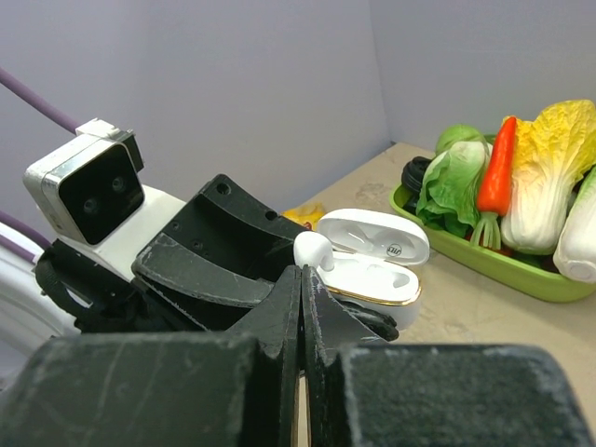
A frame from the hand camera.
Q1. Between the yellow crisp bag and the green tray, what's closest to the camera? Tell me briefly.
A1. The green tray.

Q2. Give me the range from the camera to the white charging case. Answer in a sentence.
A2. Its depth is about 17.2 cm.

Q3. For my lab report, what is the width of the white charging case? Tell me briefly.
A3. Probably around 5.3 cm.

